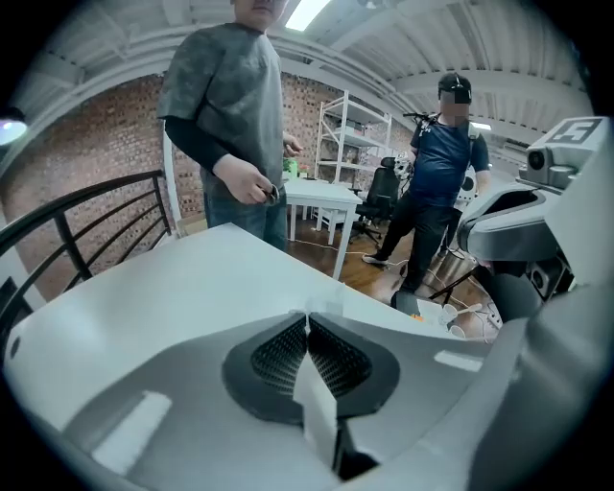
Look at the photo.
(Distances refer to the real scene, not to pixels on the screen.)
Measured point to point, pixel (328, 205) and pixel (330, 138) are 193.7 centimeters apart.
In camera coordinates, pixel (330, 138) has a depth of 208.9 centimeters.
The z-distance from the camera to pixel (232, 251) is 28.4 centimeters.
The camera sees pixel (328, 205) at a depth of 90.7 centimeters.
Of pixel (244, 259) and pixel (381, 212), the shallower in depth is pixel (244, 259).
